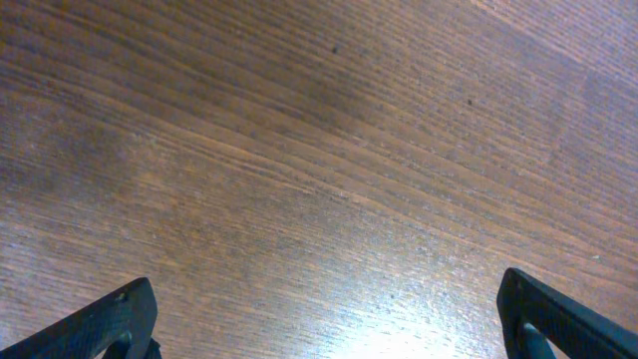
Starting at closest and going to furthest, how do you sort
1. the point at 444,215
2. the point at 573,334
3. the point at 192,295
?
the point at 573,334
the point at 192,295
the point at 444,215

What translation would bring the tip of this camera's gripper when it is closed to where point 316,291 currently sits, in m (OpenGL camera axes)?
(0.000, -0.016, -0.050)

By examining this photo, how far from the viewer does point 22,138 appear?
4.59 inches

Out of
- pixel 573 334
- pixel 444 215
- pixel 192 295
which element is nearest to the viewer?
pixel 573 334

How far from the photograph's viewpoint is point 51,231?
0.121 meters

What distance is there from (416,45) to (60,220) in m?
0.162

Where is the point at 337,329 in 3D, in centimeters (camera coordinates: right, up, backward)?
(0.8, -6.9, -14.9)

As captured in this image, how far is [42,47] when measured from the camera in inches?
4.53

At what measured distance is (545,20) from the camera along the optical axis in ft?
0.514

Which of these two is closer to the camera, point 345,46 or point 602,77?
point 345,46

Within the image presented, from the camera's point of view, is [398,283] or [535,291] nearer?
[535,291]

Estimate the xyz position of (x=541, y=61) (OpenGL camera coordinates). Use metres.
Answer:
(0.110, 0.059, -0.158)

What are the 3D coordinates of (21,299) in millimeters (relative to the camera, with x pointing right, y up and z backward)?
(-113, -45, -121)

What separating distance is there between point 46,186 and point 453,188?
0.169m

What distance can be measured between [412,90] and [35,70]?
14.7 cm

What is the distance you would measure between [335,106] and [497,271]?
0.386 feet

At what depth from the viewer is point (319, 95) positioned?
0.137 metres

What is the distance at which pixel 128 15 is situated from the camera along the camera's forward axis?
12.0 centimetres

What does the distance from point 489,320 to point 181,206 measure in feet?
0.375

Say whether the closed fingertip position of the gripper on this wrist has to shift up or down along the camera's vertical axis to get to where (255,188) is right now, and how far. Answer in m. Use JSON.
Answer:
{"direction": "up", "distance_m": 0.030}

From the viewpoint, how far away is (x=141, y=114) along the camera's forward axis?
124 mm

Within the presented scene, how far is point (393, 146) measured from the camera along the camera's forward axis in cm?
14.6

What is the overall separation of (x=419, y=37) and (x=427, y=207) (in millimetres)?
78

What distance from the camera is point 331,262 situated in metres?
0.145

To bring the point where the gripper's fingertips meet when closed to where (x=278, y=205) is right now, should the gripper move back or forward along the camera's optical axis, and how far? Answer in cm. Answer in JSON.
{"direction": "forward", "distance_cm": 4.3}

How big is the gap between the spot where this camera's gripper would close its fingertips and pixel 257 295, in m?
0.054

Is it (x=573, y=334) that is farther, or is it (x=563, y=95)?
(x=563, y=95)
